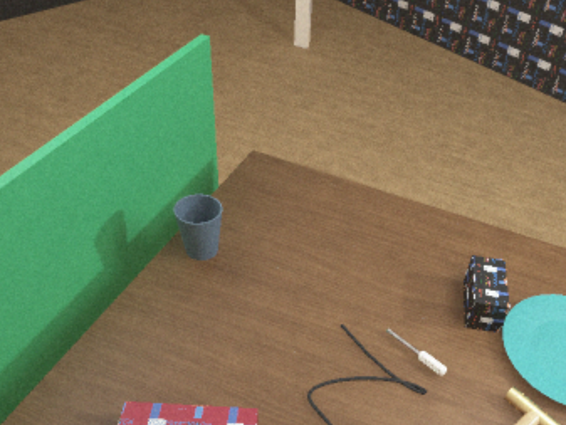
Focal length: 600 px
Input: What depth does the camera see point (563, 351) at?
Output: 101.8 centimeters
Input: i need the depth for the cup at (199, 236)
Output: 112.9 centimeters
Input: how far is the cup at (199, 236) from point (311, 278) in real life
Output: 22.2 centimeters
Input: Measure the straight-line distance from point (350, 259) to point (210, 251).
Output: 27.1 centimeters
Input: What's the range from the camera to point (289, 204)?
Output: 132.2 centimeters
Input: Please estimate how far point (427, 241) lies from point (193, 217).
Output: 47.6 centimeters
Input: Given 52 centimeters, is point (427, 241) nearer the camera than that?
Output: no
